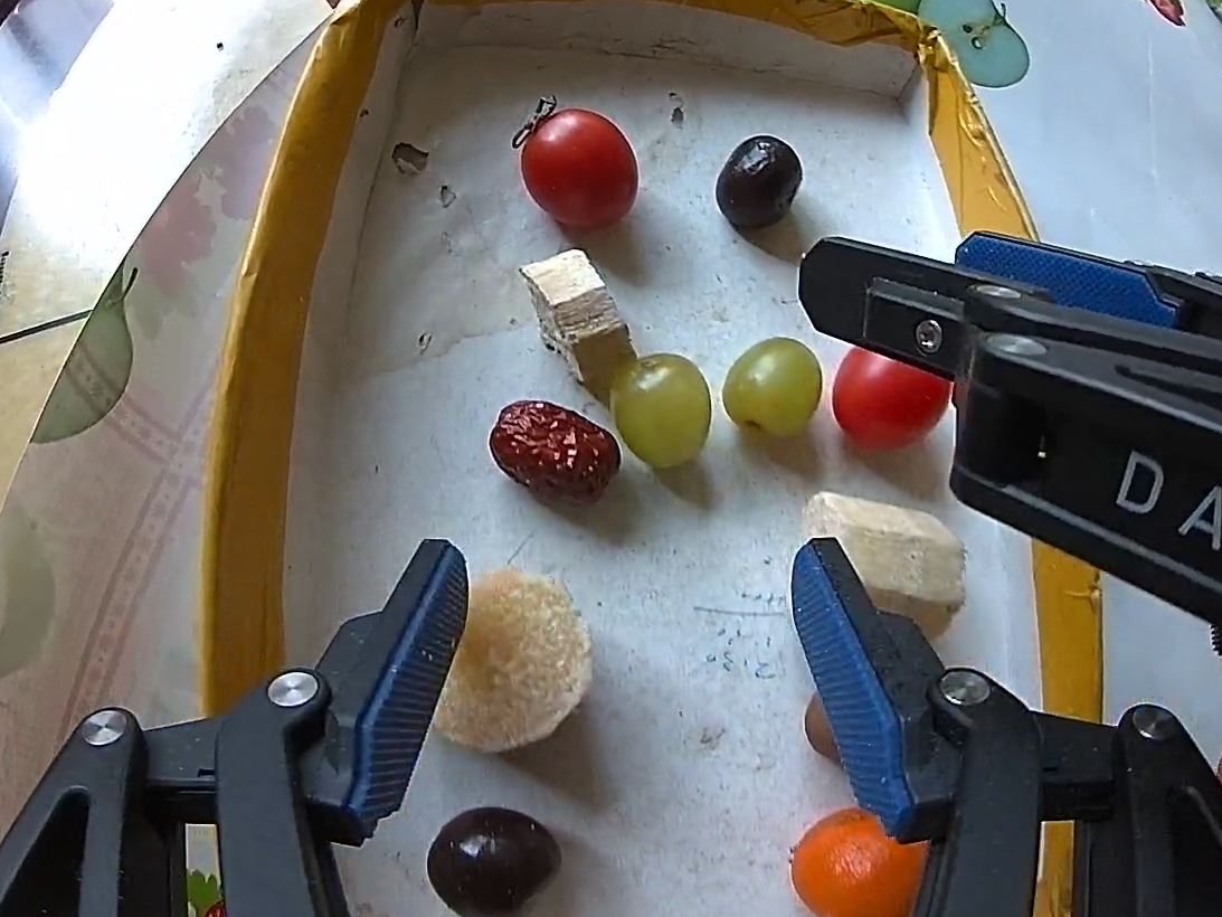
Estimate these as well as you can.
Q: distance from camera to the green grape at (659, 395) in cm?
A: ~15.4 cm
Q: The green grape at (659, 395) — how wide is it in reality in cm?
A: ~2.2 cm
